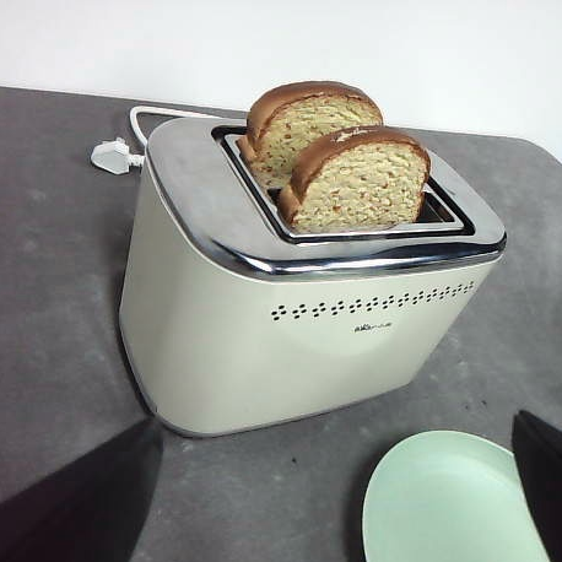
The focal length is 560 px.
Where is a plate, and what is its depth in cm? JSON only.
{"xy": [446, 512], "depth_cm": 43.5}
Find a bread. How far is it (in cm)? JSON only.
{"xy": [296, 113], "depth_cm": 35.7}
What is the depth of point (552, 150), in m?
1.257
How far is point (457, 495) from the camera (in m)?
0.451
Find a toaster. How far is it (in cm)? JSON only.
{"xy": [258, 324], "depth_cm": 31.9}
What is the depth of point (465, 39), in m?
0.913
